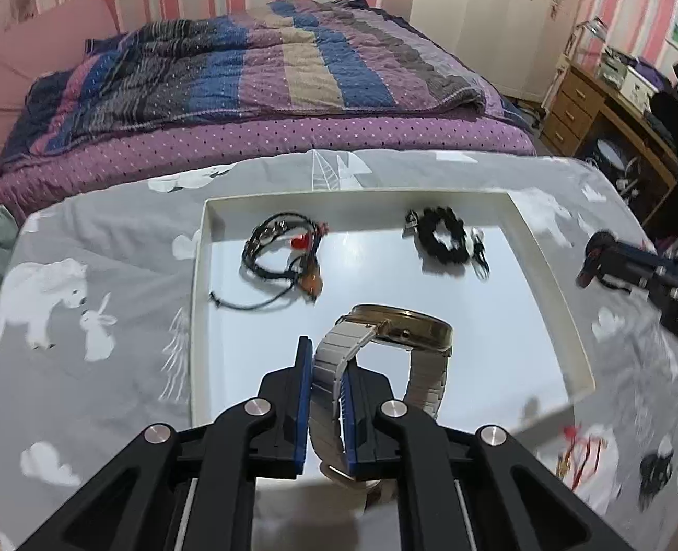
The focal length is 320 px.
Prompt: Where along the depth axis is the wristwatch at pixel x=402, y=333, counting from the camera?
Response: 11.4 centimeters.

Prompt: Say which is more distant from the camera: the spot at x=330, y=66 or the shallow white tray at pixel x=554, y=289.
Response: The spot at x=330, y=66.

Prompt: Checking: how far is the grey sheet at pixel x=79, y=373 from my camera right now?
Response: 20.5 centimeters.

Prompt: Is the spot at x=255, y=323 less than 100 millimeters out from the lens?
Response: No.

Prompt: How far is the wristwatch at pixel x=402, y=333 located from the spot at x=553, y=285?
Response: 25.8 centimeters.

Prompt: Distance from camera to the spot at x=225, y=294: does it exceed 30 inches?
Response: No.

